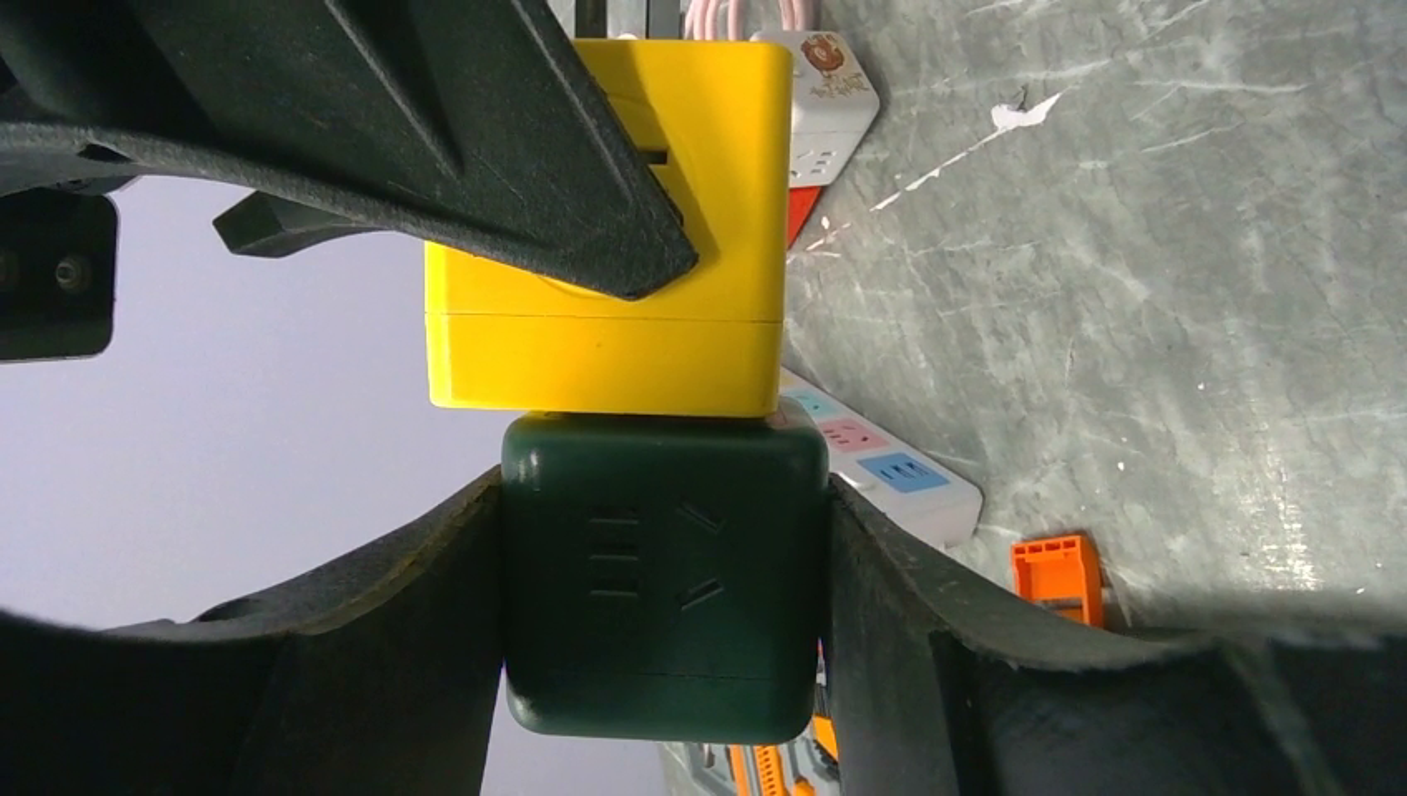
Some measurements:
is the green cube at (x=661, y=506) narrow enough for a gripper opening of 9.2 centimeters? Yes
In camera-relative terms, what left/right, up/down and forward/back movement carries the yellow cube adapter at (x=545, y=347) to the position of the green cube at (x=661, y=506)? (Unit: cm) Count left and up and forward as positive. (-1.9, -2.6, +0.3)
